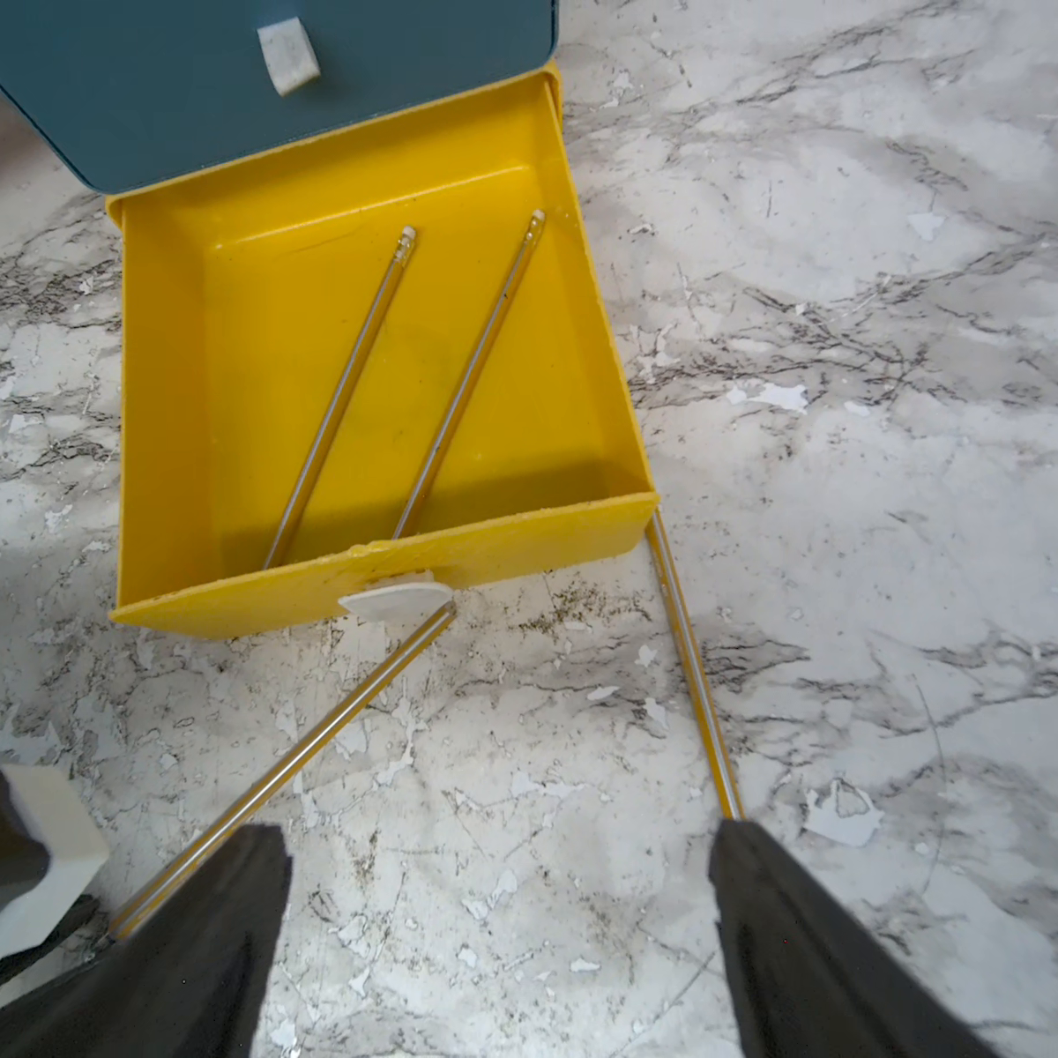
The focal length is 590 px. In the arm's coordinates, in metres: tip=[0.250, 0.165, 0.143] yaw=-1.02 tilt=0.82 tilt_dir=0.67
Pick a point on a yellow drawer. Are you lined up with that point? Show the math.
Yellow drawer: pixel (256, 244)
Where the gripper would land if it went straight down: (528, 804)
Offset right in the image ≈ -0.137 m
Offset up in the image ≈ 0.249 m
Image right, in the arm's axes = (cos(yaw), sin(yaw)) = (cos(-1.02), sin(-1.02)) = (0.523, -0.852)
Image up, in the arm's axes = (-sin(yaw), cos(yaw)) = (0.852, 0.523)
Move = offset right × image right + offset up × image up = -0.137 × (0.523, -0.852) + 0.249 × (0.852, 0.523) = (0.140, 0.247) m
New position = tip + move = (0.250, 0.165) + (0.140, 0.247) = (0.390, 0.412) m
Distance to move = √(0.140² + 0.247²) = 0.284 m
Lined up (within 0.02 m)? 0.284 ≥ 0.02, so no
